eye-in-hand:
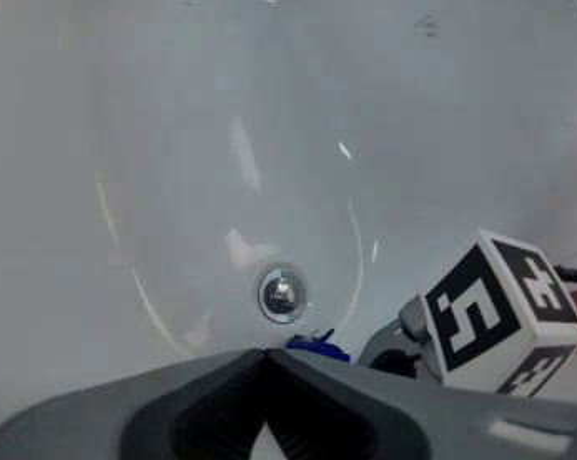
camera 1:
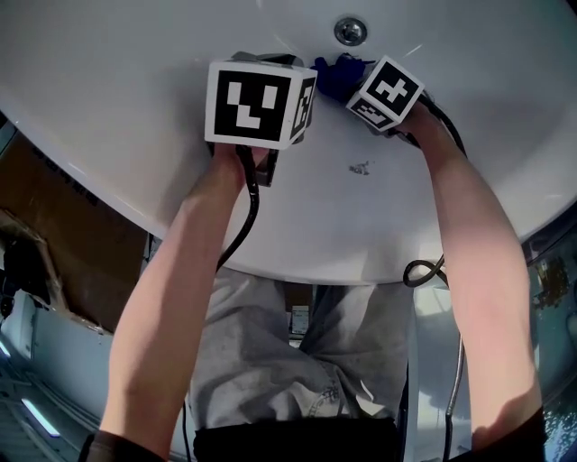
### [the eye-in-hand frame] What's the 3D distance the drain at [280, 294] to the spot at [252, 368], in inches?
Roughly 9.2 inches in a straight line.

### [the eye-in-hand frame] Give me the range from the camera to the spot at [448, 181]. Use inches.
About 13.2 inches from the camera.

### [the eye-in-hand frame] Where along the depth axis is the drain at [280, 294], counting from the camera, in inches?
It's about 12.7 inches away.

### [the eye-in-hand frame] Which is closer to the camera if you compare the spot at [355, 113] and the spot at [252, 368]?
The nearer one is the spot at [252, 368].

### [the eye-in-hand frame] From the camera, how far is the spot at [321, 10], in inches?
The depth is 15.4 inches.

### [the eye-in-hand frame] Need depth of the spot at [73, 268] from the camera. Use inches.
8.7 inches or so.

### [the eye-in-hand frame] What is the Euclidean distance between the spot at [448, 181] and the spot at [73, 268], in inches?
Around 19.7 inches.

